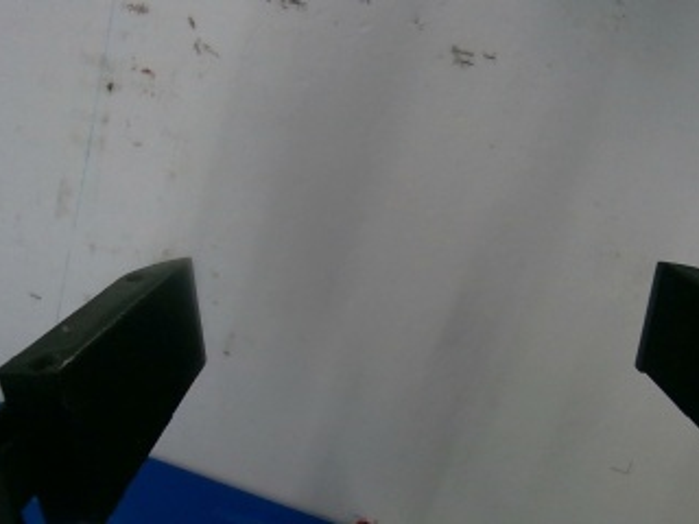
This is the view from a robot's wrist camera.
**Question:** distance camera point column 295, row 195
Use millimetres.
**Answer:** Around 184 mm

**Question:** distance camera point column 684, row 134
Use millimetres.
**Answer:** Around 159 mm

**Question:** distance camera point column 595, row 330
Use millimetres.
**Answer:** Around 171 mm

